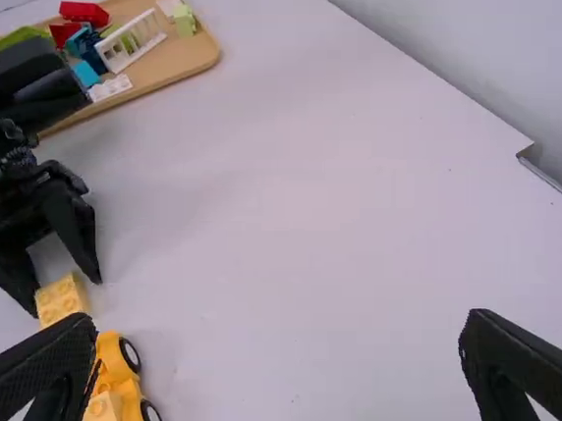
Does the TCP fall short of the block located at [59, 299] after 30 centimetres along its heading? Answer: No.
In the left-right direction, how far is the block located at [59, 299] from the fingers? Answer: 17.3 centimetres left or so.
